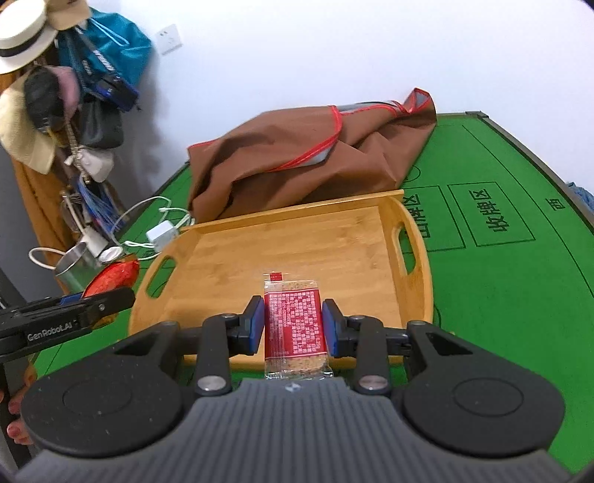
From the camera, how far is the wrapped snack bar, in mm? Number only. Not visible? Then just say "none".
134

